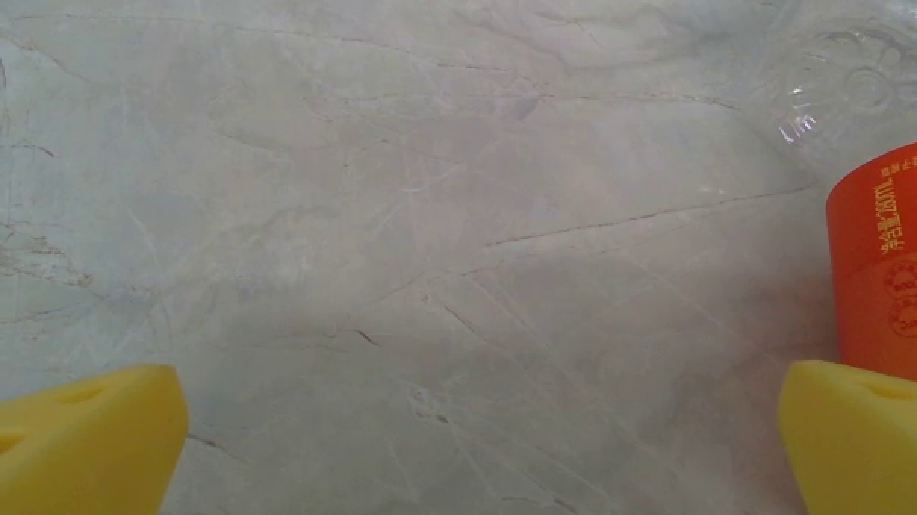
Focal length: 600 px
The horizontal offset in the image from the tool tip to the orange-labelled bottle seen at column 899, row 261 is 80 millimeters right.
